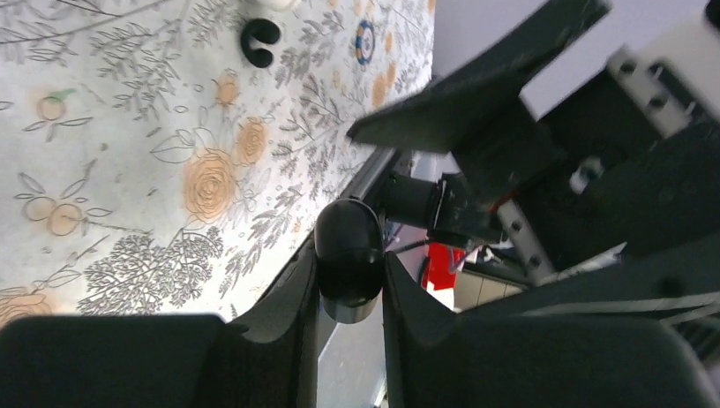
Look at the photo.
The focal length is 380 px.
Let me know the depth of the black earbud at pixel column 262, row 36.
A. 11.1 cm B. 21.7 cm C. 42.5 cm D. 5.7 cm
B. 21.7 cm
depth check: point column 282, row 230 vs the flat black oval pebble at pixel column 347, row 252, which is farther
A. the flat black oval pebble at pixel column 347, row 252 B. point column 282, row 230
B. point column 282, row 230
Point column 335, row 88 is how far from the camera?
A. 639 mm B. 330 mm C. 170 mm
B. 330 mm
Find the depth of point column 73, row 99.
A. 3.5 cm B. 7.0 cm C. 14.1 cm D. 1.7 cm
C. 14.1 cm
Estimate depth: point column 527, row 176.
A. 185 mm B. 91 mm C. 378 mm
A. 185 mm
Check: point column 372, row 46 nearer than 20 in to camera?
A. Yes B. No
A. Yes
